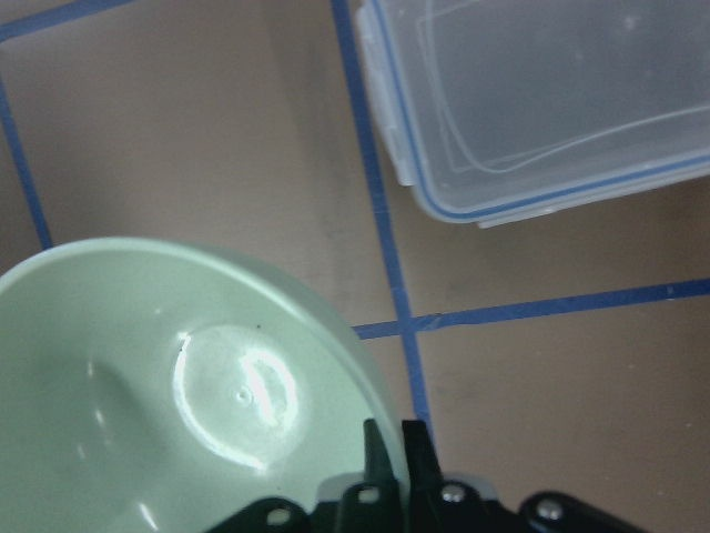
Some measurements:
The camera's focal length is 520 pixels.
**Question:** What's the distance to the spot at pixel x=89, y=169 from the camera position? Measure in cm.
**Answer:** 35.4 cm

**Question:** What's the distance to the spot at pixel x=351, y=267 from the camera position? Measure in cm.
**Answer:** 33.8 cm

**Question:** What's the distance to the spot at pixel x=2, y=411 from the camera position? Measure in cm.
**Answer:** 17.4 cm

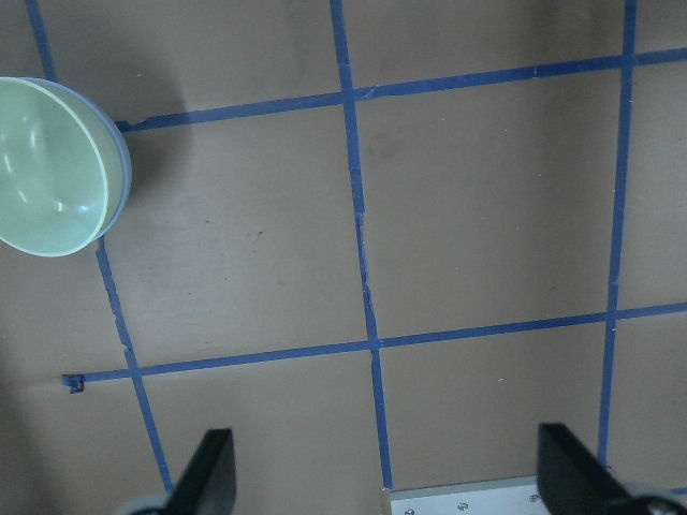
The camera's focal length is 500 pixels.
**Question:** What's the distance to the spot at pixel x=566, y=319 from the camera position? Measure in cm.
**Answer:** 50.1 cm

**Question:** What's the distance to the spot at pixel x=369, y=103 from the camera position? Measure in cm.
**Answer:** 43.0 cm

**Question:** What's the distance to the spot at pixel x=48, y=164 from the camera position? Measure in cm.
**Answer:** 43.1 cm

